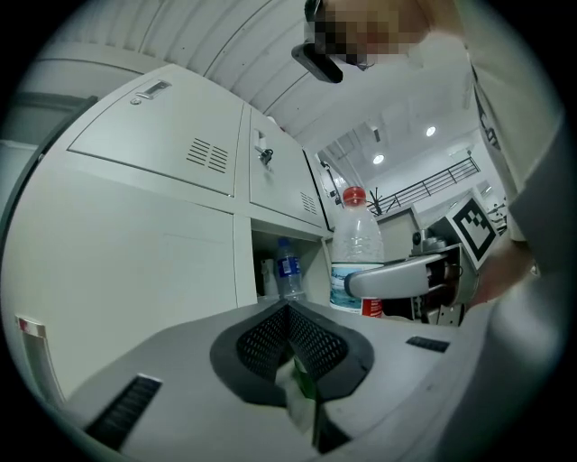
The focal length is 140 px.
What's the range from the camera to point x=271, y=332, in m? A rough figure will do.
0.08 metres.
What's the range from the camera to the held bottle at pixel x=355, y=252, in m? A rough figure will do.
0.14 metres.
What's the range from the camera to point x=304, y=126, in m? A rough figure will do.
1.38 metres.
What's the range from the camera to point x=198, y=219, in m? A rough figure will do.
0.15 metres.
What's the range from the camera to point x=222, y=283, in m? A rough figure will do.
0.15 metres.
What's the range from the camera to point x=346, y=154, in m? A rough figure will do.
4.11 metres.
